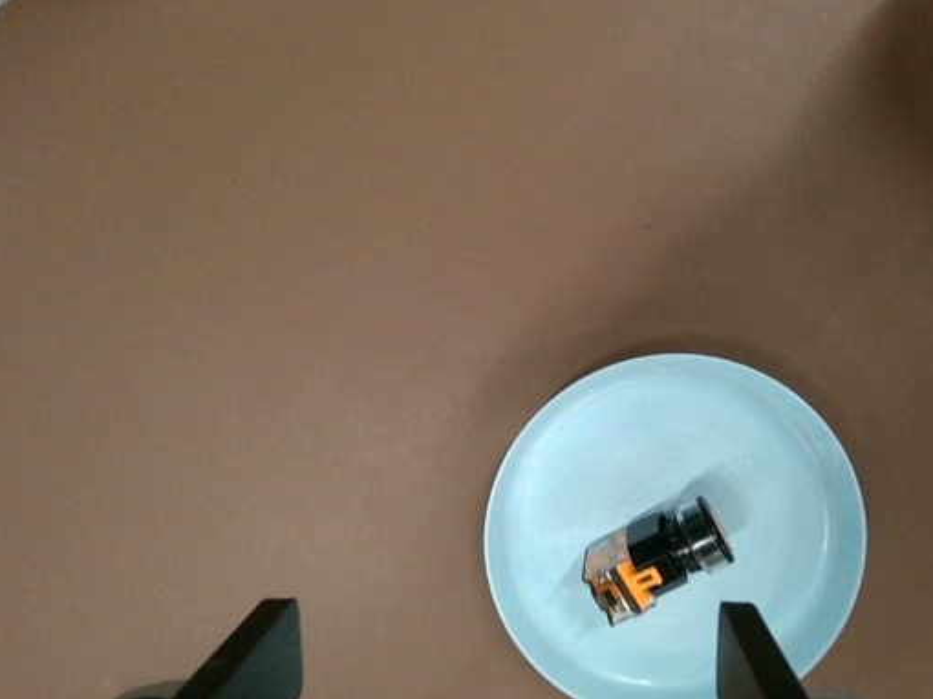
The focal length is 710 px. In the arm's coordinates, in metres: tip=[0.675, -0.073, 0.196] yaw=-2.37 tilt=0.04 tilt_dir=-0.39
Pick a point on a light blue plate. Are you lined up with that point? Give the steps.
Light blue plate: pixel (661, 429)
Going straight down, the gripper lands at: (541, 479)
Error right in the image ~ 0.060 m
Error up in the image ~ 0.024 m
Image right, in the arm's axes = (cos(yaw), sin(yaw)) = (cos(-2.37), sin(-2.37)) = (-0.717, -0.697)
Image up, in the arm's axes = (-sin(yaw), cos(yaw)) = (0.697, -0.717)
Move = error right * image right + error up * image up = 0.060 * (-0.717, -0.697) + 0.024 * (0.697, -0.717) = (-0.026, -0.059) m
New position = tip + move = (0.675, -0.073) + (-0.026, -0.059) = (0.649, -0.132) m
Distance to move = sqrt((-0.026)**2 + (-0.059)**2) = 0.064 m
Lined up (within 0.02 m)? 0.064 >= 0.02, so no
